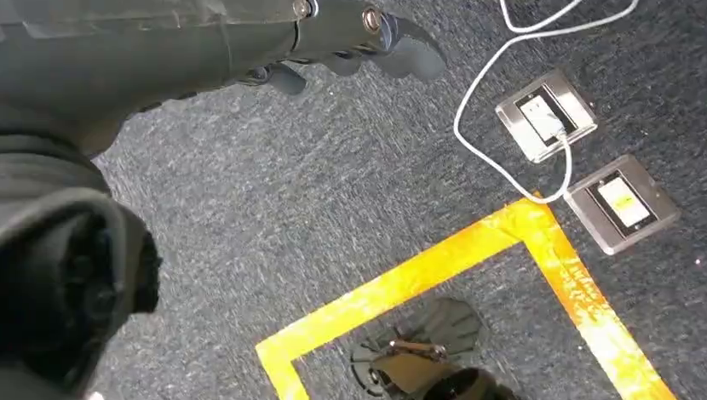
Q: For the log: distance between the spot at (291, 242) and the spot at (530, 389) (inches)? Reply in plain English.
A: Around 17.1 inches, point to point.
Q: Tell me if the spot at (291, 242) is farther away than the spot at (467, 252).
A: Yes
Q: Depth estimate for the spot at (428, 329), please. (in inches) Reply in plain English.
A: Looks like 21.7 inches.
